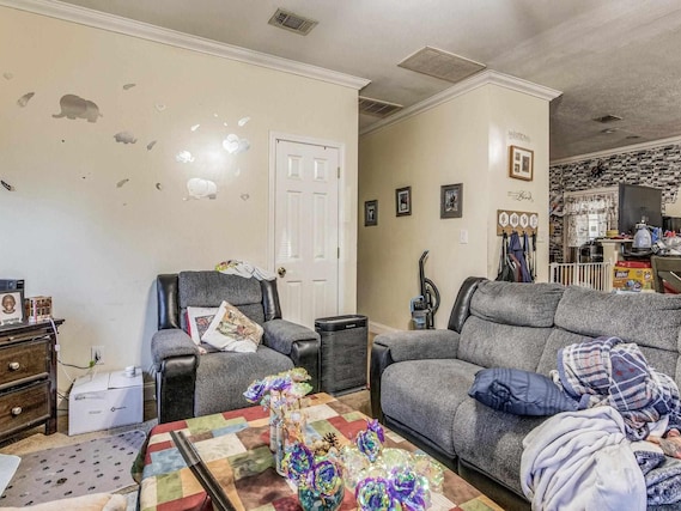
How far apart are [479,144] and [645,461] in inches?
122

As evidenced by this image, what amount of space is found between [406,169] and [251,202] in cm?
206

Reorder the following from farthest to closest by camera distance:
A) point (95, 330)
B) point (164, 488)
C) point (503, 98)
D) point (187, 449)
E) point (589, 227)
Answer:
point (589, 227)
point (503, 98)
point (95, 330)
point (187, 449)
point (164, 488)

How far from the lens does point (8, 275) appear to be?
8.68 ft

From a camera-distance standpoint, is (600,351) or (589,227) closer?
(600,351)

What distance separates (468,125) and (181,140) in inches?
103

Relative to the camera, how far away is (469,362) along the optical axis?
2.53 metres

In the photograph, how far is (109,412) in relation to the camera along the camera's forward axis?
2.57 metres

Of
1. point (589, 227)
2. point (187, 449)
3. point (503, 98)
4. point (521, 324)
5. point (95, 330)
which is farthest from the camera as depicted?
point (589, 227)

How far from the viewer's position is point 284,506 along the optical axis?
1.16m

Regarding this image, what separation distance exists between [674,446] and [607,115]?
14.9 feet

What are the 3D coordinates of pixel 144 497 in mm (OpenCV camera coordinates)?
(-566, 697, 1195)

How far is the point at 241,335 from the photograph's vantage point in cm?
271

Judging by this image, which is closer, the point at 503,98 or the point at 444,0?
the point at 444,0

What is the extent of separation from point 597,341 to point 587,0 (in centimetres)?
217

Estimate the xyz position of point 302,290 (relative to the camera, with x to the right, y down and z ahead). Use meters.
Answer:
(-0.35, 0.31, 3.73)

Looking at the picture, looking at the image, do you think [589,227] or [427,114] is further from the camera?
[589,227]

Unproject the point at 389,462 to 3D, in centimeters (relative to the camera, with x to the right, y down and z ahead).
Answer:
(12, 51, 101)

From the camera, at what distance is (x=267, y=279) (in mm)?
3233

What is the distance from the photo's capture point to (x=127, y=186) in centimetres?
301

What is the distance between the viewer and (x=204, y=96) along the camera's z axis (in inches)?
129

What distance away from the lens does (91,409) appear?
2523 mm

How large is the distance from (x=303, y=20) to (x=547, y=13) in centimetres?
164
